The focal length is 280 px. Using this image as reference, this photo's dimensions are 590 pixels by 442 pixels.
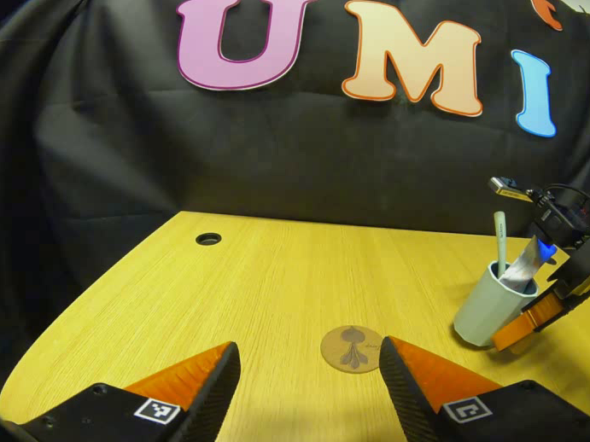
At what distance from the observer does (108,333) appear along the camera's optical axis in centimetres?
27.0

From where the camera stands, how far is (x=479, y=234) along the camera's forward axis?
0.652 meters

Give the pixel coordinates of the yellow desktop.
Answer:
(278,283)

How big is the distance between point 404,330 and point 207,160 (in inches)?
21.45

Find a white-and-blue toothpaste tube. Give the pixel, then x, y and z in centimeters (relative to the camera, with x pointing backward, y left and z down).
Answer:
[522, 267], at (-24.0, -27.4, 6.2)

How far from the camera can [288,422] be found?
0.644 ft

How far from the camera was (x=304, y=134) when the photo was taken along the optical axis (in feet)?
1.811

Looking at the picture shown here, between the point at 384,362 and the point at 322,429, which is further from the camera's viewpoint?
the point at 322,429

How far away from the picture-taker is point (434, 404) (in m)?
0.070

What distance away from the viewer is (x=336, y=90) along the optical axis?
1.637 feet

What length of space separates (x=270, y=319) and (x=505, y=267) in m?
0.323

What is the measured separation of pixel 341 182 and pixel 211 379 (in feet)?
1.834

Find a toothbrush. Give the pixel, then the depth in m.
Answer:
(500, 241), 0.273 m

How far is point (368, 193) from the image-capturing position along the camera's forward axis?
61.8cm

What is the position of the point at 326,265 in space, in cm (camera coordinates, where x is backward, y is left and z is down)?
(-48.6, -5.7, 9.2)

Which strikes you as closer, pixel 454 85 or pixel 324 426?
pixel 324 426

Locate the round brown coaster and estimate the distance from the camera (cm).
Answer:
[352, 347], 29.8 cm

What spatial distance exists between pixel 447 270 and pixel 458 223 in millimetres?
232

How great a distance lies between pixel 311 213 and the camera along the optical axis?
651 millimetres

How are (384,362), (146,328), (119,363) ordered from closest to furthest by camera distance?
(384,362), (119,363), (146,328)

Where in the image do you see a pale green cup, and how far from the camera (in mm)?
(485,311), 257 mm

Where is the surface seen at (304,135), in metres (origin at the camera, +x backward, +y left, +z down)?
(-0.553, -0.018, -0.207)
